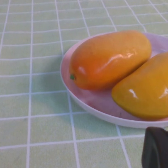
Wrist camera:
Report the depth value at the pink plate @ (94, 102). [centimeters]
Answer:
30.0 centimeters
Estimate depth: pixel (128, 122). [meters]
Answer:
0.255 meters
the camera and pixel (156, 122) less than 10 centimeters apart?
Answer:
no
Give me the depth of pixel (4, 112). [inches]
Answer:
11.3 inches
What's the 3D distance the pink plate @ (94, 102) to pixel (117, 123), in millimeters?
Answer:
47 millimeters
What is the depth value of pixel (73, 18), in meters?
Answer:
0.470 meters
